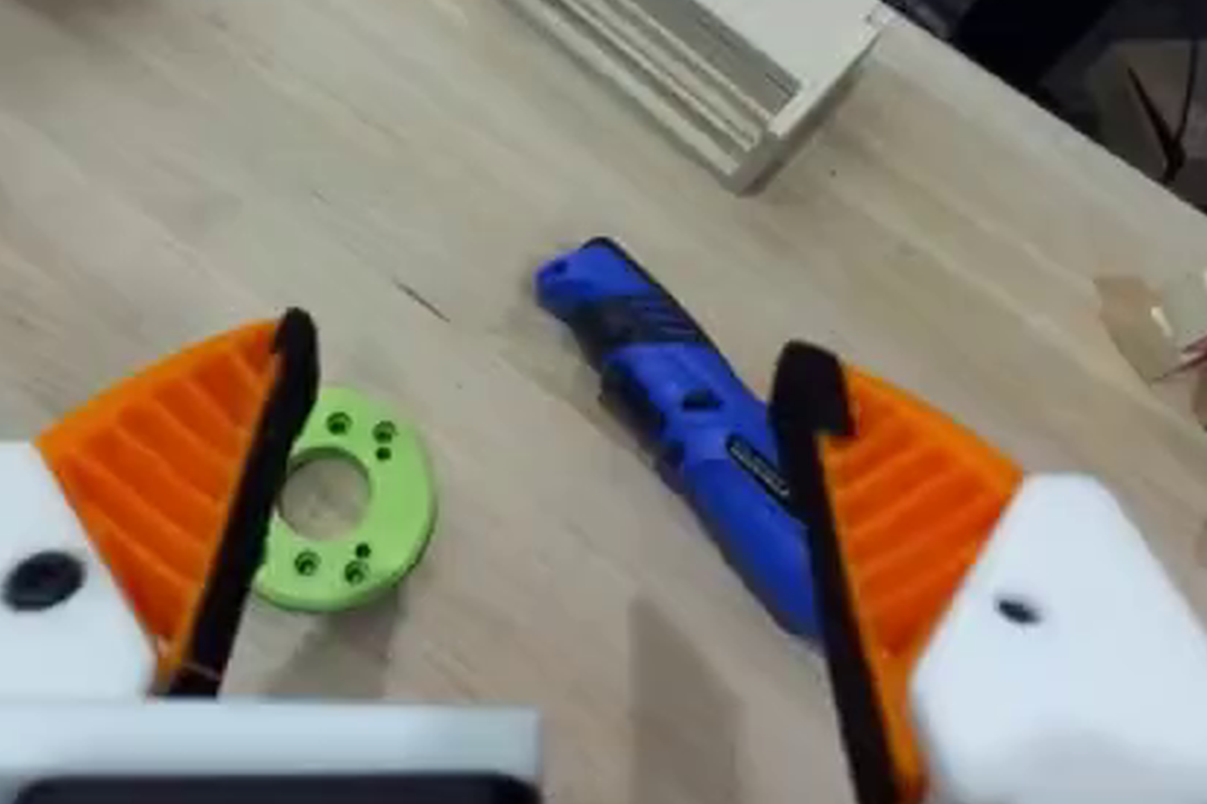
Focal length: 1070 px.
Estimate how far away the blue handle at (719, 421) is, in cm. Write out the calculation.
Actual size ≈ 5.2 cm
Opposite edges: (657, 471), (754, 394)
Apparent size = sqrt((754 - 657)^2 + (471 - 394)^2) = 124 px
Distance from the camera = focal length * actual size / apparent size = 1070 * 5.2 / 124 = 44.9 cm
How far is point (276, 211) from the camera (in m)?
0.490
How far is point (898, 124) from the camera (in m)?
0.576
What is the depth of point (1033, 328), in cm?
53.8
